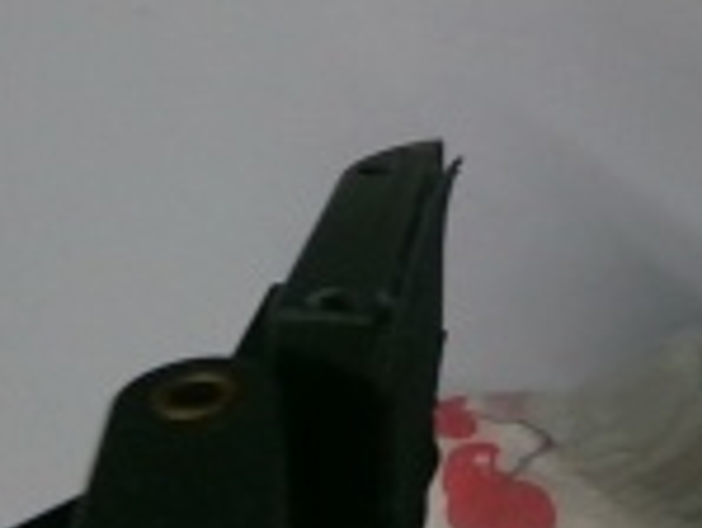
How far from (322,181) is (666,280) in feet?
0.178

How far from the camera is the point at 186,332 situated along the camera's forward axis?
6.14 inches

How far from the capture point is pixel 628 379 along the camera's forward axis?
11.2 cm

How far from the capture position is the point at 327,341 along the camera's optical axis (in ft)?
0.244

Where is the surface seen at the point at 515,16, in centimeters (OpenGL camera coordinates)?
(2.6, 3.9, -15.8)

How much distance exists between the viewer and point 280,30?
6.79 inches

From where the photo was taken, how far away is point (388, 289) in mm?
77

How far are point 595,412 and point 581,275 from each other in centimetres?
3.0

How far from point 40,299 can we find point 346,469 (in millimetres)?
103

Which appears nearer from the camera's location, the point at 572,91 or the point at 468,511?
the point at 468,511

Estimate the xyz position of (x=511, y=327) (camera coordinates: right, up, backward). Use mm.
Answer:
(22, -9, -140)

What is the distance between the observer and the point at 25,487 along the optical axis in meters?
0.155

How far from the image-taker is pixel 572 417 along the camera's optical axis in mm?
115

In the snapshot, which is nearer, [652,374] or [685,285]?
[652,374]

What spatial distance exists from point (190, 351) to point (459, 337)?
0.039 meters

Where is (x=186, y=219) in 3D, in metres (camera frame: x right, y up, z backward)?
(-0.024, 0.007, -0.164)

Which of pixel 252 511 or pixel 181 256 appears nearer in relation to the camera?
pixel 252 511

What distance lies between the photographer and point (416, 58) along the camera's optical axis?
16.1 centimetres

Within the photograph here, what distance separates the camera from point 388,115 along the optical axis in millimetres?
159

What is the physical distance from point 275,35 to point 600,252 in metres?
0.068

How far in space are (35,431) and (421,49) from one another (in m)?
0.079

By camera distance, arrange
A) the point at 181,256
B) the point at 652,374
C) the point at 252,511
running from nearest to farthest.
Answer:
the point at 252,511
the point at 652,374
the point at 181,256

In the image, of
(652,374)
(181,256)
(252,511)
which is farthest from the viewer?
(181,256)
